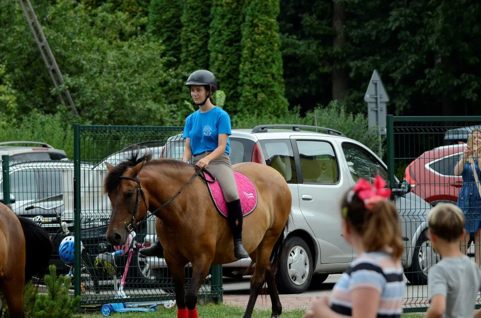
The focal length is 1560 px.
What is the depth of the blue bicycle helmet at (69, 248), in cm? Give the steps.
Opposite edges: (81, 241), (66, 264)
Real size ≈ 33.1 cm
Size in pixels = √((81 − 66)² + (264 − 241)²) = 27 px
Distance from the camera = focal length × real size ÷ size in pixels = 1560 × 33.1 ÷ 27 = 1912.4 cm
